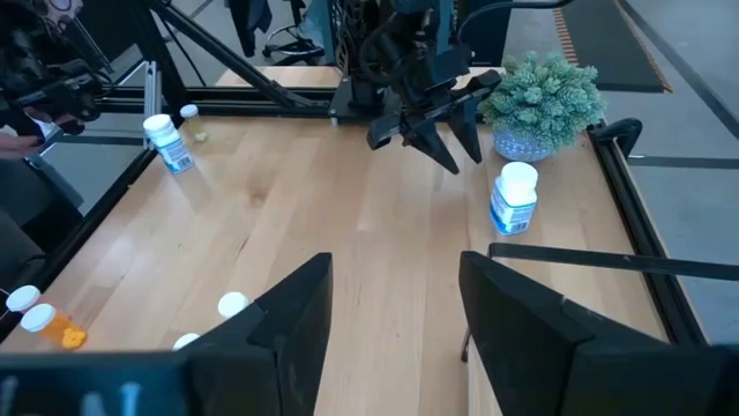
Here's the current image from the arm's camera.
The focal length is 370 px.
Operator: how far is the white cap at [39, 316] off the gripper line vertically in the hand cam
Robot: Down by 172 millimetres
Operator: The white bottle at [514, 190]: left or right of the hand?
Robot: Right
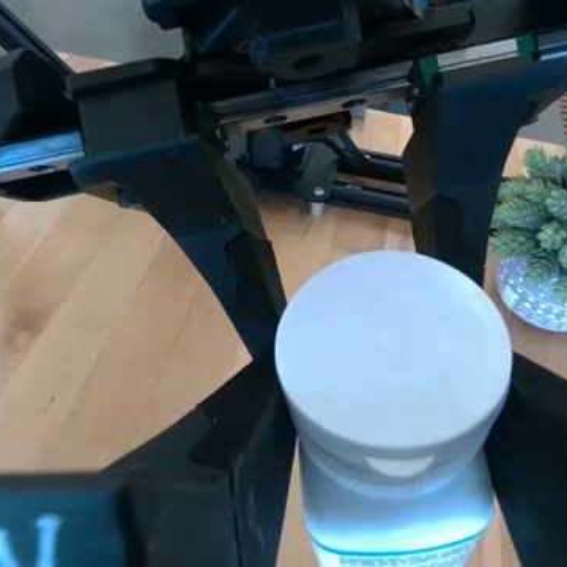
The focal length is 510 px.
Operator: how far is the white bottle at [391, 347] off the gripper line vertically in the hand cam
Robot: Up by 17 millimetres
